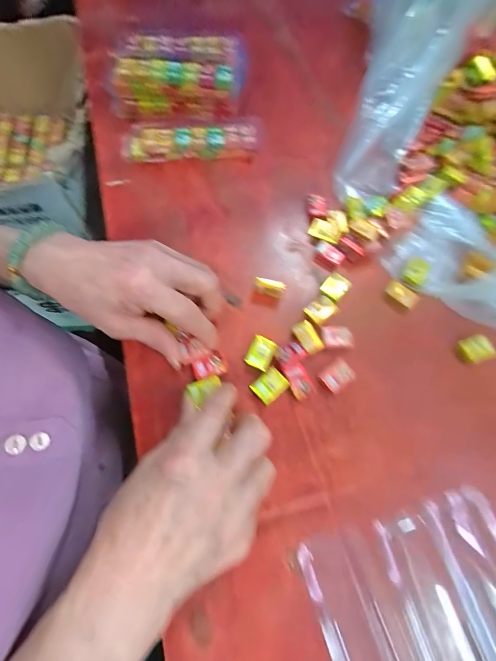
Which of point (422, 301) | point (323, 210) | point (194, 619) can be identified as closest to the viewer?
point (194, 619)

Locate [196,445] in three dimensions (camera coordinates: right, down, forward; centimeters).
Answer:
(-3.0, 6.7, 18.4)

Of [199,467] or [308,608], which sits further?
[308,608]

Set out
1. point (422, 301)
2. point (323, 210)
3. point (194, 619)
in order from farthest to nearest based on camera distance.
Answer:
point (323, 210)
point (422, 301)
point (194, 619)

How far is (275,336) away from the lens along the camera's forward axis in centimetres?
26.7

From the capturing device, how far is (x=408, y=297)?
0.282m

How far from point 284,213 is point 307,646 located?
0.339 metres

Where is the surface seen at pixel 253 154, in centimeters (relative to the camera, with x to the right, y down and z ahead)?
(0.6, -19.2, 34.3)

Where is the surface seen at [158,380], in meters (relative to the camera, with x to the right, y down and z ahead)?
(-0.072, 0.040, 0.257)

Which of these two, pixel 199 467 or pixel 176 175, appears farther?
pixel 176 175

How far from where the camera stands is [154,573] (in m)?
0.164

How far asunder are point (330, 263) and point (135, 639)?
291 mm

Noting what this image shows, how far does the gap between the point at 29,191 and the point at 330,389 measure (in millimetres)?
453

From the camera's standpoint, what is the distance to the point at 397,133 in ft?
1.105

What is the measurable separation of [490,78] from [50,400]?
1.718ft

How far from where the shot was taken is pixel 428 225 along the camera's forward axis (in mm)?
308

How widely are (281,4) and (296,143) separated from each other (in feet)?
0.943

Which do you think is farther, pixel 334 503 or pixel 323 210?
pixel 323 210

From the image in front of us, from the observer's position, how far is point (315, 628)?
0.647 feet

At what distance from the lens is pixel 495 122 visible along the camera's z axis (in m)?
0.333

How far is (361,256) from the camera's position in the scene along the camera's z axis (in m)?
0.291

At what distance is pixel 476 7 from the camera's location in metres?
0.377

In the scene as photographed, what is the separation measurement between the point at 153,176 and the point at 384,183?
245 millimetres
